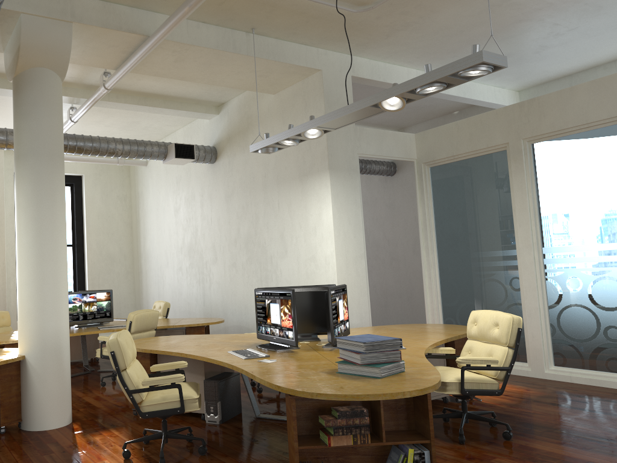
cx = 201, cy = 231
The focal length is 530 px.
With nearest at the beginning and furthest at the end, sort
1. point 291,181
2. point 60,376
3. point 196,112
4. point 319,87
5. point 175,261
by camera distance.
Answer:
point 60,376 → point 319,87 → point 291,181 → point 196,112 → point 175,261

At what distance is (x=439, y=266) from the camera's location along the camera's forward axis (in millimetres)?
7788

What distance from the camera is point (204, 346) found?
17.7ft

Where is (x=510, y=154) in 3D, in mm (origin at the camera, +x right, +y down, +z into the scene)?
(3940, -982, 6829)

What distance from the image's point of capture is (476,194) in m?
7.28

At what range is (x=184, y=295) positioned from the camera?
10.7 m

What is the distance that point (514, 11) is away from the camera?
647 cm

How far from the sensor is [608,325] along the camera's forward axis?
5939 millimetres

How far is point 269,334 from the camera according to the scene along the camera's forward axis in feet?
16.9

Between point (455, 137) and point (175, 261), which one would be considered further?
point (175, 261)

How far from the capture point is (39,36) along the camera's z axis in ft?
17.8

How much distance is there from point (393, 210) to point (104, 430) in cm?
894

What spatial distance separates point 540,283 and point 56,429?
5.85m

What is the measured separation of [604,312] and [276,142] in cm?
413

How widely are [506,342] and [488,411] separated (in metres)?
0.73

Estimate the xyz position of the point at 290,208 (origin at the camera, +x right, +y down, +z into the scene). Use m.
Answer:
(1.30, -0.34, 7.83)

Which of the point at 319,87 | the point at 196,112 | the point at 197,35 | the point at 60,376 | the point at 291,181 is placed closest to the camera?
the point at 60,376

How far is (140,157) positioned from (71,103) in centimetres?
139

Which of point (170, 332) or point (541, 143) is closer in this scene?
point (541, 143)

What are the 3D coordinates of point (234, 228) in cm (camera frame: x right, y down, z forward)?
(55, -5, 913)

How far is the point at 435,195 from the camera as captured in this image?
784 cm

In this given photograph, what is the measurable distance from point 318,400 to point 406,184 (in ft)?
30.2

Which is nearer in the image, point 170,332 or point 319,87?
point 319,87
